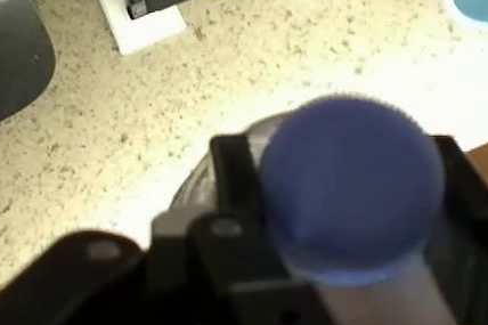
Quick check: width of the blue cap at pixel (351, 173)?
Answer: 3.0 centimeters
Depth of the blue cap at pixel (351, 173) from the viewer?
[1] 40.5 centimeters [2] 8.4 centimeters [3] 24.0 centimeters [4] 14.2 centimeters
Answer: [4]
